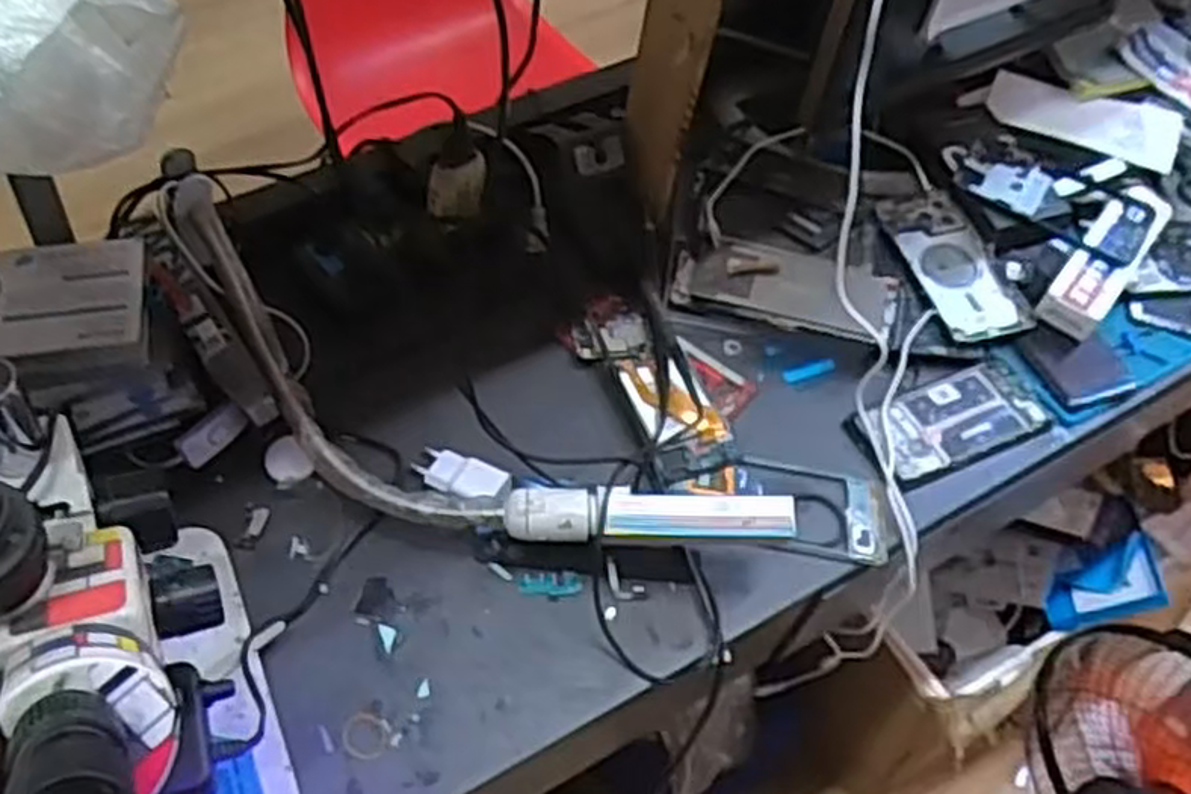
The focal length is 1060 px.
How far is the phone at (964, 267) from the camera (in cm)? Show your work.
Edges: (912, 196), (1000, 337)
Real span across the line of sight ≈ 14.6 cm
Span in pixels = sqrt((1000 - 912)^2 + (337 - 196)^2) = 166 px
Depth = focal length * real span / span in pixels = 1060 * 14.6 / 166 = 93.2 cm
